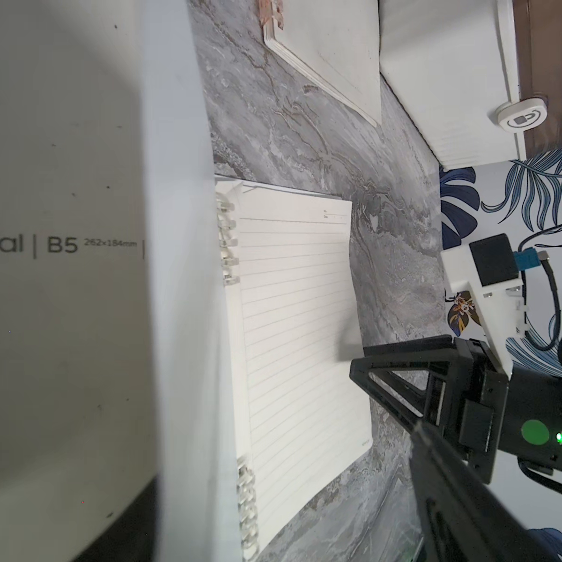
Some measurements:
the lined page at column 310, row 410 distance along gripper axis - 10 centimetres.
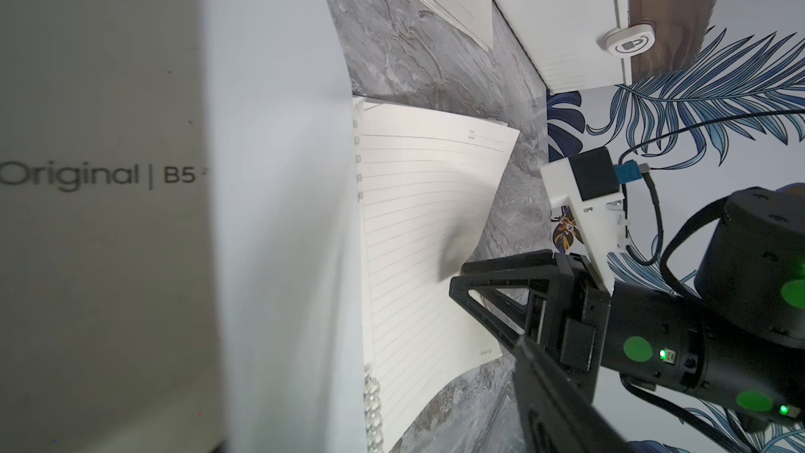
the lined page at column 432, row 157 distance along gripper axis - 16 centimetres.
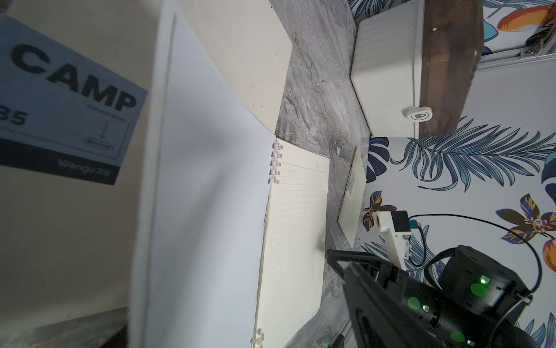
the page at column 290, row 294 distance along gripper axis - 11 centimetres.
